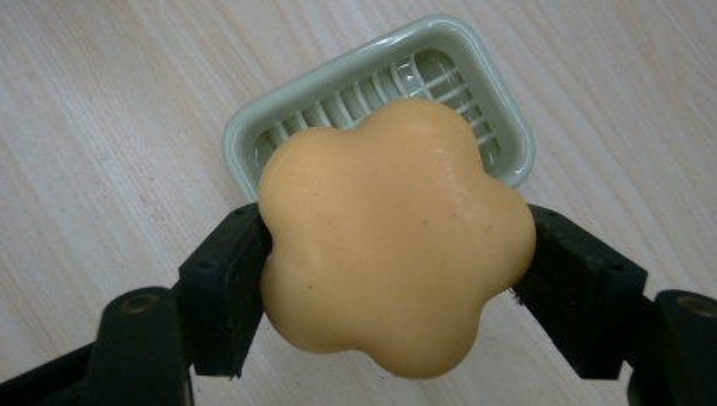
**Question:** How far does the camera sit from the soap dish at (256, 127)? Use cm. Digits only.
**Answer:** 15.3

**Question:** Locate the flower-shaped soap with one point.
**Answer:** (393, 246)

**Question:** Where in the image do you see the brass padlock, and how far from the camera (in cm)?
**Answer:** not in view

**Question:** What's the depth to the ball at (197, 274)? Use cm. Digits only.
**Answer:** not in the image

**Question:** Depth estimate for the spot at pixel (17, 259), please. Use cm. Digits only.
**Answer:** 16.7

